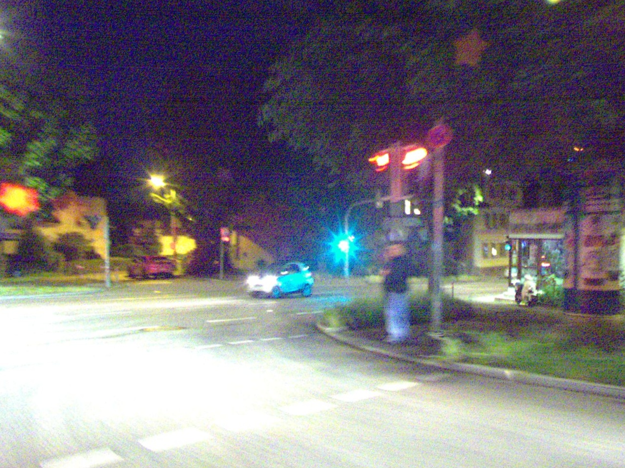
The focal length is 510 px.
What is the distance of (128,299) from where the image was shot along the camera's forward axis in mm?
17806

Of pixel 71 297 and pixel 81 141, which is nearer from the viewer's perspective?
pixel 71 297

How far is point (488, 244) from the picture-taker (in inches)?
2060

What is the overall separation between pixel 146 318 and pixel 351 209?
83.5ft

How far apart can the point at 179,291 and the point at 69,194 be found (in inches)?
257

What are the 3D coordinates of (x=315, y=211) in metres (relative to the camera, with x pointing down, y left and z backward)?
(-1.67, -0.24, -39.14)

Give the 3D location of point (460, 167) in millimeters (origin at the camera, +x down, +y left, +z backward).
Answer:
(-1621, -3690, -12615)

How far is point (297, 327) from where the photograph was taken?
1087cm

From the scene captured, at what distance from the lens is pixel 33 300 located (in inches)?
661

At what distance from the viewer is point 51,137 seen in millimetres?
20456

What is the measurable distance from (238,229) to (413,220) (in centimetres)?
1657

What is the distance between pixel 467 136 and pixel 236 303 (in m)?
9.51

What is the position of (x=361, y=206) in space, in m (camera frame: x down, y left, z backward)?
(-2.02, -3.76, -38.83)

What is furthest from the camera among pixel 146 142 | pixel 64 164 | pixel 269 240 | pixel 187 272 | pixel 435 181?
pixel 269 240

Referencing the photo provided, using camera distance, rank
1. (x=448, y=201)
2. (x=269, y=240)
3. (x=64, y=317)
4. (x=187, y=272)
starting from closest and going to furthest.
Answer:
(x=64, y=317) < (x=448, y=201) < (x=187, y=272) < (x=269, y=240)

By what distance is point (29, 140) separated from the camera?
2046cm

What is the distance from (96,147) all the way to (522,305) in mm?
18442

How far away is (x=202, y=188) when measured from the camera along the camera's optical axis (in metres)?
40.3

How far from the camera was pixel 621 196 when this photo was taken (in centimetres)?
1243

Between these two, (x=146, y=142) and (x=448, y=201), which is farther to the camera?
(x=146, y=142)

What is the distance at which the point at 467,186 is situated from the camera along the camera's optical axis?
18267 mm

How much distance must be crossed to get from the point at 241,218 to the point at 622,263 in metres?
38.5

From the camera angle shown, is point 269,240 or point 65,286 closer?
point 65,286
